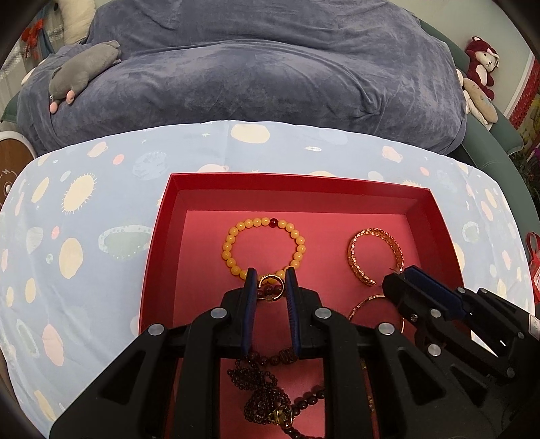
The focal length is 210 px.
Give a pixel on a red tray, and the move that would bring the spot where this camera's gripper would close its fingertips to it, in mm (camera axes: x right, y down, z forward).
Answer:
(334, 194), offset (54, -56, 39)

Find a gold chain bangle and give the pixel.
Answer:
(354, 260)

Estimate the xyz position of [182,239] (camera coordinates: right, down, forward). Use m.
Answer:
(-0.075, 0.017, 0.165)

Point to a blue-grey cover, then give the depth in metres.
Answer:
(257, 78), 0.532 metres

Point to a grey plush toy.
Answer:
(81,71)

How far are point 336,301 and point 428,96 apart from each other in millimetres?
1006

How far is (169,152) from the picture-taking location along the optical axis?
224 millimetres

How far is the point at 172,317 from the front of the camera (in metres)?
0.13

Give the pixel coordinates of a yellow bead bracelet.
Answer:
[233,236]

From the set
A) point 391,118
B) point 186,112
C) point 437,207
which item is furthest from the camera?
point 391,118

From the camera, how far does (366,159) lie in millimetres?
247

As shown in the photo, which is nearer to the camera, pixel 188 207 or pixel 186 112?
pixel 188 207

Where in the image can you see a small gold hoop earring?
(270, 279)

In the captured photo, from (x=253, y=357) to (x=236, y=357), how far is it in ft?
0.23

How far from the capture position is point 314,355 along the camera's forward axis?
65 mm

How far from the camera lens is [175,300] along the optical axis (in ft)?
0.46

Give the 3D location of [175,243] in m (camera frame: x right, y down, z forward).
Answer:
(-0.075, 0.019, 0.151)

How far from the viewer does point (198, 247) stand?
16.4 centimetres

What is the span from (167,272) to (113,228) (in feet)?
0.31

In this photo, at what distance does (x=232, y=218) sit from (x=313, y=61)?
0.69m

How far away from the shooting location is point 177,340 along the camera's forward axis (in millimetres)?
66

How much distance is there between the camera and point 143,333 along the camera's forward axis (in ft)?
0.20
